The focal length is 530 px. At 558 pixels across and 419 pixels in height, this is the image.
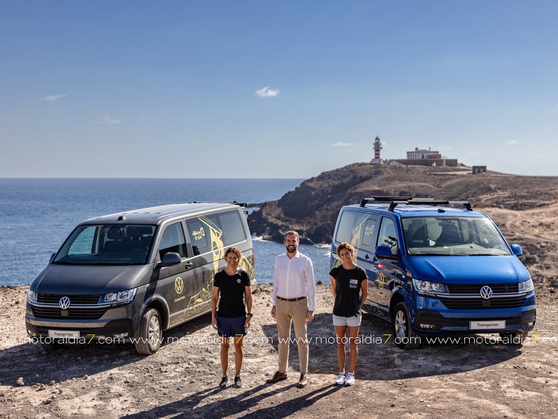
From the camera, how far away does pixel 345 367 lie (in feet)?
25.6

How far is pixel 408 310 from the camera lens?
8350mm

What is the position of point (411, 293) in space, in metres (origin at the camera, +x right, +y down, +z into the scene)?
(2.09, 1.32, 8.32)

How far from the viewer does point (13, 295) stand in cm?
1418

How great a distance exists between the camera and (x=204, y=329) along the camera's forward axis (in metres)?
10.3

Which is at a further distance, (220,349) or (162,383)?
(220,349)

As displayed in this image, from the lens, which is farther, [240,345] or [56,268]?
[56,268]

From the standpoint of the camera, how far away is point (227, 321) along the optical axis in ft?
22.3

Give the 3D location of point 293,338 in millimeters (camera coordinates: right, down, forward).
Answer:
(278, 2387, 9793)

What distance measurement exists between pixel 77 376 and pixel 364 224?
5905mm

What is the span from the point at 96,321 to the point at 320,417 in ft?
12.5

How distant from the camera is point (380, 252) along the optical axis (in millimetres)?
8780

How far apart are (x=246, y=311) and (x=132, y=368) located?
7.27ft

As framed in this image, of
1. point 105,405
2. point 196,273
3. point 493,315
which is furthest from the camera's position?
point 196,273

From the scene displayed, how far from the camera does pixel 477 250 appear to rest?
29.4ft

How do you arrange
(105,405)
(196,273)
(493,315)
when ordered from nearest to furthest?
(105,405), (493,315), (196,273)

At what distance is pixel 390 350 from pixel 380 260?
1.69m

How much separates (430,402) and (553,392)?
163 centimetres

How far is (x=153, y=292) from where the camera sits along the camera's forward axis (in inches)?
336

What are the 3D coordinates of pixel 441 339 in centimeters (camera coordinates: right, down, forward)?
(268, 214, 870)

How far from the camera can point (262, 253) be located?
64492mm

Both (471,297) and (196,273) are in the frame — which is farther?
(196,273)

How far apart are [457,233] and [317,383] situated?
3878mm
